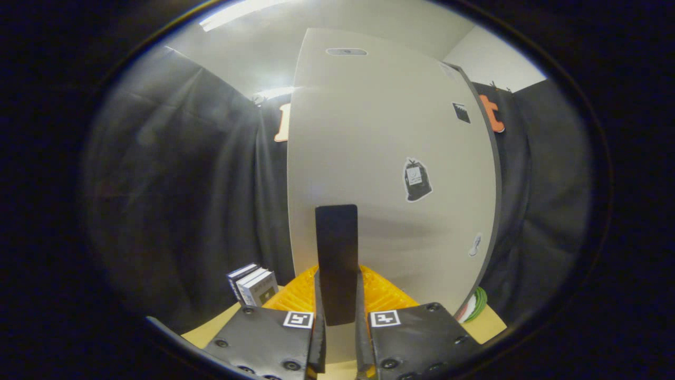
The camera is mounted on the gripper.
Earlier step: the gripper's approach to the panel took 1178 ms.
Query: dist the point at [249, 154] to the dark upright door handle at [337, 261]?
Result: 95.5 centimeters.
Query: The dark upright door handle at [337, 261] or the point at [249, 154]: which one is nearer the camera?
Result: The dark upright door handle at [337, 261].
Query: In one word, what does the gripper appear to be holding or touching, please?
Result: Handle
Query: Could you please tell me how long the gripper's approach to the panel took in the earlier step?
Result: 1178 ms
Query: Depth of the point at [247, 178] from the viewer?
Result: 84.6 centimeters.
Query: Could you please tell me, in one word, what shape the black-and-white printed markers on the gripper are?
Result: Square
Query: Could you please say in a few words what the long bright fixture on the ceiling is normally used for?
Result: Lighting the room
